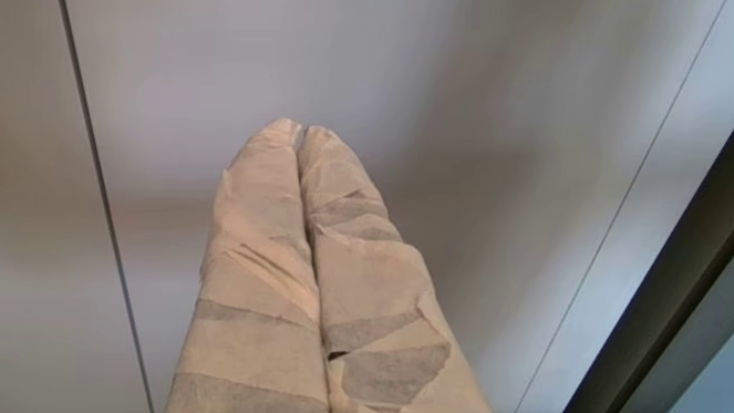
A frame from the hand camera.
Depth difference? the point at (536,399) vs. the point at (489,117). about 39.8 centimetres
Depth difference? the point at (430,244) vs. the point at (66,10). about 25.6 centimetres
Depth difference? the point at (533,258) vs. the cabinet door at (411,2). about 25.2 centimetres
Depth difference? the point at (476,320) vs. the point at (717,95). about 18.9 centimetres
